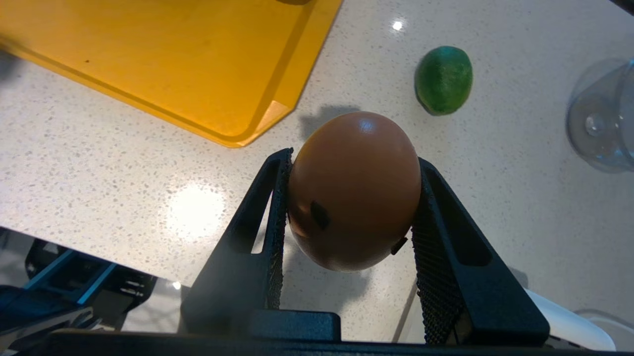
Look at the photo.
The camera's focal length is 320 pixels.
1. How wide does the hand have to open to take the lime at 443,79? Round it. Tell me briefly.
Probably around 7 cm.
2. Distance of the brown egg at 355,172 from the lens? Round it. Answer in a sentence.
It's roughly 9 cm from the lens.
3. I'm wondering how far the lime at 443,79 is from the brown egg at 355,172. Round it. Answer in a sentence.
The distance is about 33 cm.
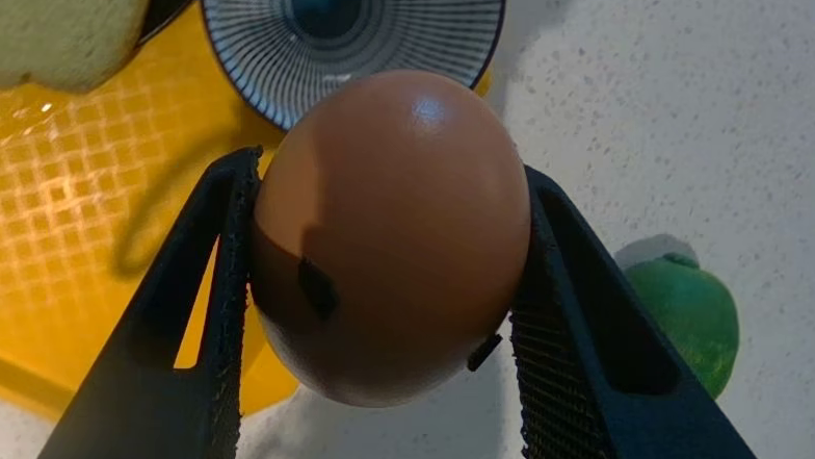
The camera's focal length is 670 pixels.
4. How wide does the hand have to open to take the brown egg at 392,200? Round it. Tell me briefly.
Probably around 4 cm.
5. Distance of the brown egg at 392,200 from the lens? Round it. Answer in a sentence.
It's roughly 9 cm from the lens.
